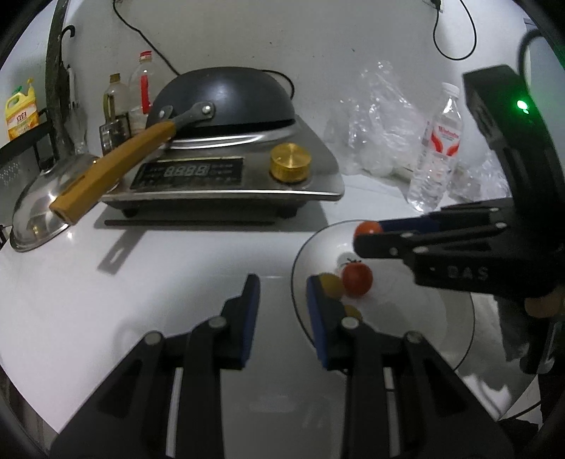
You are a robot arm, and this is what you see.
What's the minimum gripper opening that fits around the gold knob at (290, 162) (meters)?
Around 0.037 m
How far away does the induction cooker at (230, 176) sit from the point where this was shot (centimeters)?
Around 20.5 cm
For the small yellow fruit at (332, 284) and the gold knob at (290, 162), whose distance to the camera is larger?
The gold knob
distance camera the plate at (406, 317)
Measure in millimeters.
Around 156 mm
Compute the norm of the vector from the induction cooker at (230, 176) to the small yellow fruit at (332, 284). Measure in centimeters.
Around 13.8 cm
